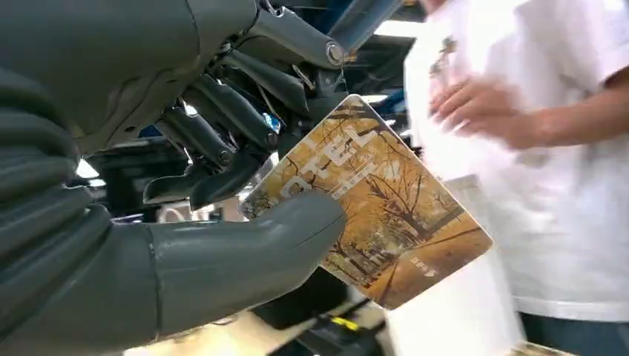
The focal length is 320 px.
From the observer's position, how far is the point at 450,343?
1.277 ft

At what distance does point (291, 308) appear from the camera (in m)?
0.751

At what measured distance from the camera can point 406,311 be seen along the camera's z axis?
37.7 cm

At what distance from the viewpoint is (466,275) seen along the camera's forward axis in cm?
41.2

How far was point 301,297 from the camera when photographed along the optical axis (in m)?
0.761
